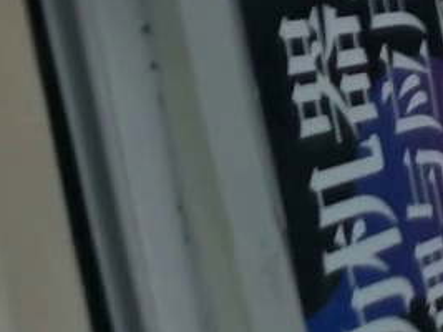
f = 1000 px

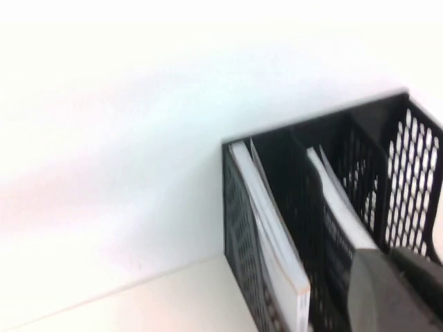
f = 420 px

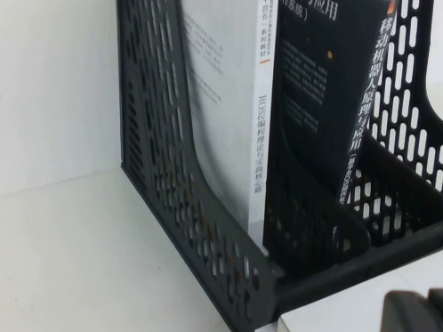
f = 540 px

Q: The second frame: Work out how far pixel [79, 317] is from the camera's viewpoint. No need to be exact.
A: Roughly 0.64 m.
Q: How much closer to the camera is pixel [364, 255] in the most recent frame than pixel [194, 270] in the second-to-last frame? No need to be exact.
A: 0.31 m.
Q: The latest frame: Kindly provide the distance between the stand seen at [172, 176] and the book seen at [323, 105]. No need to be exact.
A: Roughly 0.14 m.
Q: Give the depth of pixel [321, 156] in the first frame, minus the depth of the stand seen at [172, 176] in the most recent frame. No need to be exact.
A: -0.23 m.
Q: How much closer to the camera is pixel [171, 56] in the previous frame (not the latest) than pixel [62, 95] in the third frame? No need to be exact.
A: 0.07 m.
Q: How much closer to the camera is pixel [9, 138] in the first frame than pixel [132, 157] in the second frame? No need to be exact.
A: 0.23 m.
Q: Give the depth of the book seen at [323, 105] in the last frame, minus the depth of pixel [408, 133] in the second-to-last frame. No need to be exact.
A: -0.19 m.
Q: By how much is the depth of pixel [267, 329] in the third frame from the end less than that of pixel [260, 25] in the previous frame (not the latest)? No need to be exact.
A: 0.23 m.
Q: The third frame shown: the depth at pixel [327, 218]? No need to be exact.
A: Roughly 0.43 m.
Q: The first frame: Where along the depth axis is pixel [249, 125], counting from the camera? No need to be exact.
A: Roughly 0.21 m.
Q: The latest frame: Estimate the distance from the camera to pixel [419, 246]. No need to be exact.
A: Roughly 0.40 m.
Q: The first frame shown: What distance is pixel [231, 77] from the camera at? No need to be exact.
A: Roughly 0.21 m.
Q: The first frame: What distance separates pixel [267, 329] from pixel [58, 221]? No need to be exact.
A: Roughly 0.07 m.
